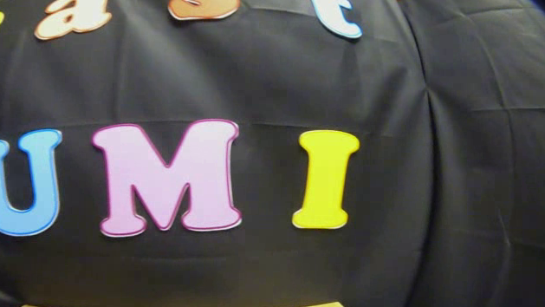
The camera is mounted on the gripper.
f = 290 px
Depth order question: does the point at 99,245 come after the point at 378,249 going away from the camera?

no

How far does the point at 333,52 lie from the point of view of this shot?

roughly 79.4 centimetres

How far from the camera would you say the point at 48,140 is?

roughly 54.6 centimetres

Can you tell how far the point at 177,136 is from the camera?

roughly 65.7 centimetres

Does the point at 288,205 sit beyond the 54 centimetres mark from the camera?

yes

